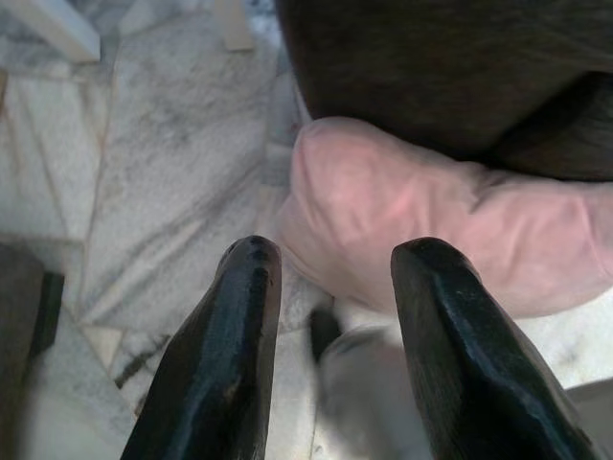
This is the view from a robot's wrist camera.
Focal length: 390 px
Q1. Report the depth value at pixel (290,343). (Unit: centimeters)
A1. About 63.6 centimeters from the camera.

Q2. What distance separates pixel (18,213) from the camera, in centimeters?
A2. Roughly 69.1 centimeters from the viewpoint.

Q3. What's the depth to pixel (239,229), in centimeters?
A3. Its depth is about 66.6 centimeters.

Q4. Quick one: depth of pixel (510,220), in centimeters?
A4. I'd estimate 36.1 centimeters.

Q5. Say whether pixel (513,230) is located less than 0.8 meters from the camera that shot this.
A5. Yes

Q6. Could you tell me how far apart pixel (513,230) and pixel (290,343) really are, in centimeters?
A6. Approximately 40.1 centimeters.

